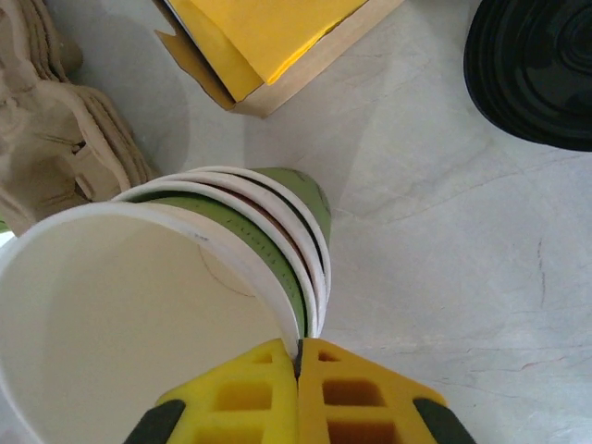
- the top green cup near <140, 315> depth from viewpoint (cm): 14.1
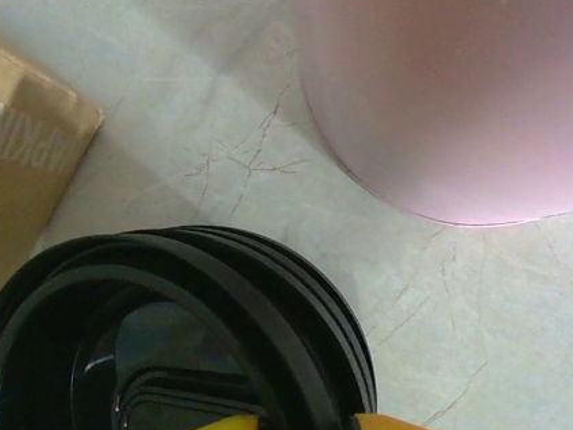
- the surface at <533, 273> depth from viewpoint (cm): 15.3
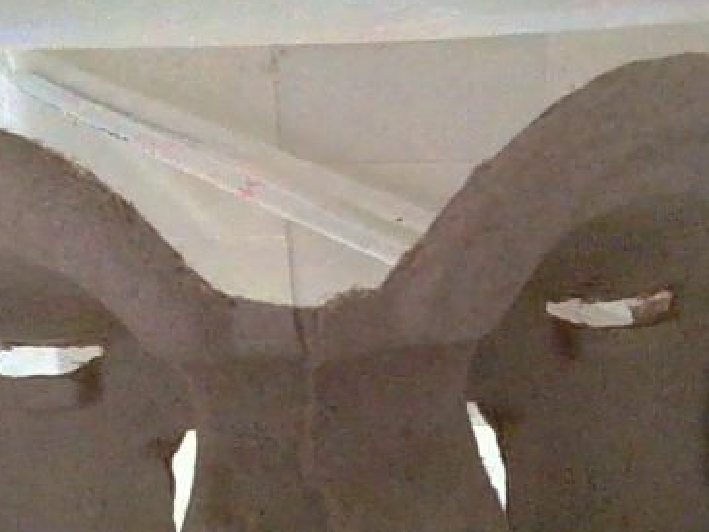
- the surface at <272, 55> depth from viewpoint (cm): 19.1
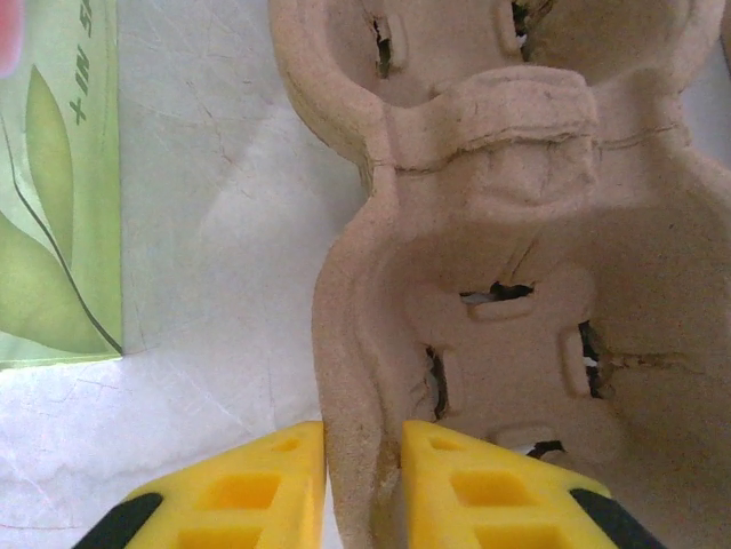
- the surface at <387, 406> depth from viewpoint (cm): 9.6
